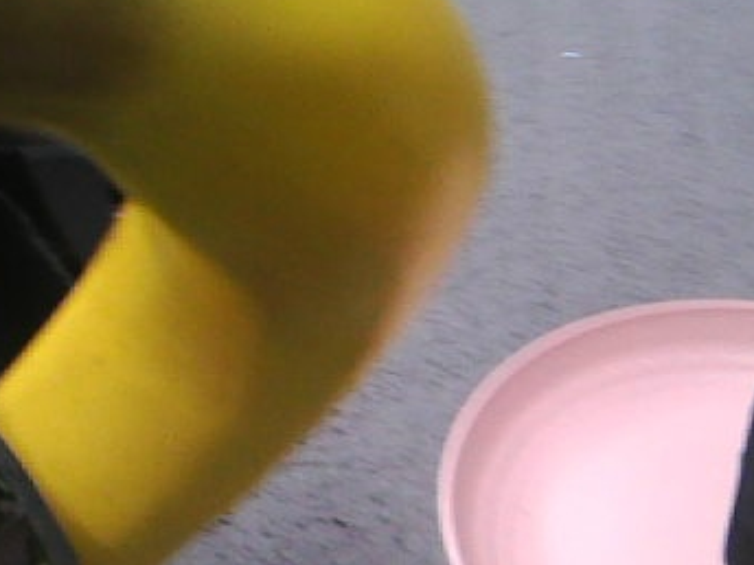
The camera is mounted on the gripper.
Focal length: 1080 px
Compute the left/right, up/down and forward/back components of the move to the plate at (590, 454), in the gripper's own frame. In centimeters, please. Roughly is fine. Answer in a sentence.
The TCP reaches the plate at (590, 454) after a tool-frame translation of 8 centimeters to the right, 14 centimeters down and 24 centimeters forward.

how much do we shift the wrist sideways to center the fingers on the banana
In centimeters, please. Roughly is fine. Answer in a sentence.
The lateral shift required before the jaws line up with the banana is 1 centimeter to the left.

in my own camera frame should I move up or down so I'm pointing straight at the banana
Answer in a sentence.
For pointing at the banana, the required shift in the wrist image is up.

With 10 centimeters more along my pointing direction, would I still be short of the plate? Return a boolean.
true

